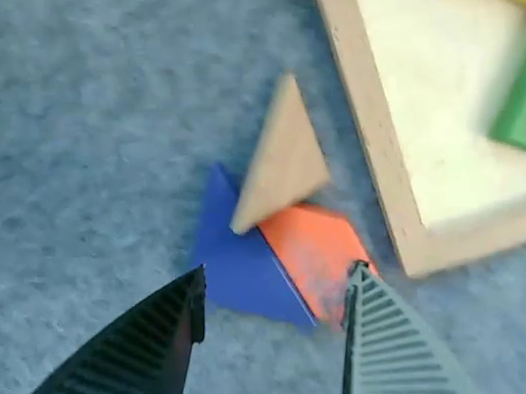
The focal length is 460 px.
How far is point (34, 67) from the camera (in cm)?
14.7
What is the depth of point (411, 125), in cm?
14.1
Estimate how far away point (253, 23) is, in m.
0.14
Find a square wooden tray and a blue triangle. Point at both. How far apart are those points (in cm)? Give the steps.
Square wooden tray: pixel (431, 47), depth ≈ 13.4 cm
Blue triangle: pixel (247, 280), depth ≈ 15.1 cm
Difference in the image plane ≈ 8.8 cm
Depth difference = 15.1 - 13.4 = 1.7 cm
Straight-line distance = √(difference in the image plane² + depth difference²) = √(8.8² + 1.7²) = 9.0 cm
